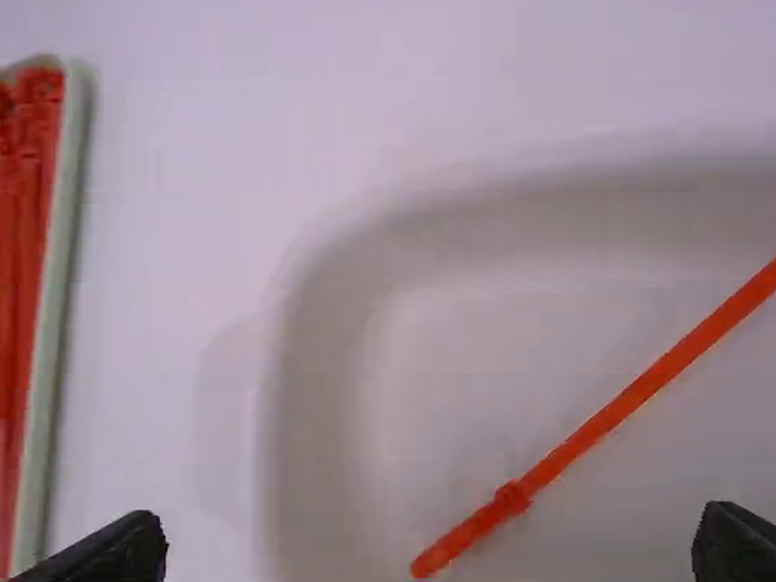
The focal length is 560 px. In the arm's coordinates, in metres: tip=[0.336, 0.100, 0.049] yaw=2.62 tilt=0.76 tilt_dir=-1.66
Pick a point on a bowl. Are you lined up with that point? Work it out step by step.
Bowl: at (300, 415)
Going straight down, the gripper lands at: (535, 503)
Gap right in the picture ≈ -0.088 m
Gap up in the picture ≈ 0.030 m
Picture right, in the arm's axes = (cos(yaw), sin(yaw)) = (cos(2.62), sin(2.62)) = (-0.867, 0.498)
Picture up, in the arm's axes = (-sin(yaw), cos(yaw)) = (-0.498, -0.867)
Move = gap right × picture right + gap up × picture up = -0.088 × (-0.867, 0.498) + 0.030 × (-0.498, -0.867) = (0.061, -0.070) m
Goal = tip + move = (0.336, 0.100) + (0.061, -0.070) = (0.397, 0.030) m
Distance to move = √(0.061² + (-0.070)²) = 0.093 m
Lined up (within 0.02 m)? 0.093 ≥ 0.02, so no
